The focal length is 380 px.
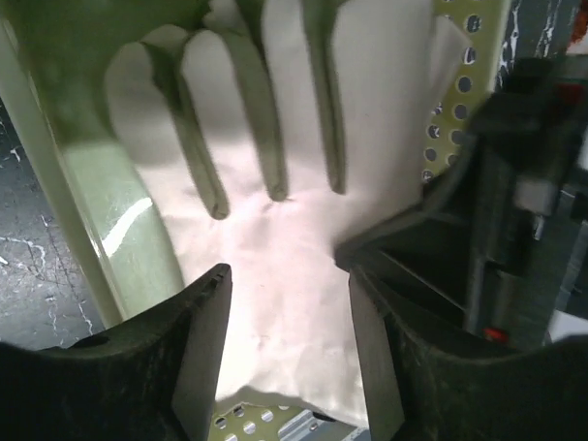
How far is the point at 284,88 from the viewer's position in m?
0.156

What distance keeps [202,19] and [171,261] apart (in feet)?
0.389

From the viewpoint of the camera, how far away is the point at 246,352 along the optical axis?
0.824 ft

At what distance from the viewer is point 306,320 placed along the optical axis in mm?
237

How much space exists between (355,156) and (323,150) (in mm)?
15

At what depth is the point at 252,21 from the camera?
0.541 feet

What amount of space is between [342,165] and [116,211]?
0.110 meters

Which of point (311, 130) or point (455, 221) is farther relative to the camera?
point (311, 130)

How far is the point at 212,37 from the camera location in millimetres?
152

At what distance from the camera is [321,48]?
5.70 inches

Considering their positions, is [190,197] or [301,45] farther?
[190,197]

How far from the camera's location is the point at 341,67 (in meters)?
0.143

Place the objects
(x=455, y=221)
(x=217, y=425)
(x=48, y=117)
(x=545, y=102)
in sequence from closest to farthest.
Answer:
(x=545, y=102)
(x=455, y=221)
(x=48, y=117)
(x=217, y=425)

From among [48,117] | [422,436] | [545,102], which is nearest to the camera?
[422,436]

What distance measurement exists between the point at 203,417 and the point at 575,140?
12.3cm

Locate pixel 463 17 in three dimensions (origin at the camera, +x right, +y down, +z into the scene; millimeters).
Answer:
(84, -100, 188)

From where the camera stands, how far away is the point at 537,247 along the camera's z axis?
10.4cm

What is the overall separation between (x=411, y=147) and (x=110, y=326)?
0.503 feet

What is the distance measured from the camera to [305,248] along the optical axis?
8.19 inches

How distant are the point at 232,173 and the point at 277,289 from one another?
0.080m

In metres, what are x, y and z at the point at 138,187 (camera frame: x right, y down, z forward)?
(-0.077, -0.016, 0.186)

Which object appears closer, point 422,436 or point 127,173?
point 422,436

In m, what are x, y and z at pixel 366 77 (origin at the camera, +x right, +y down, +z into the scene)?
(0.027, -0.053, 0.142)
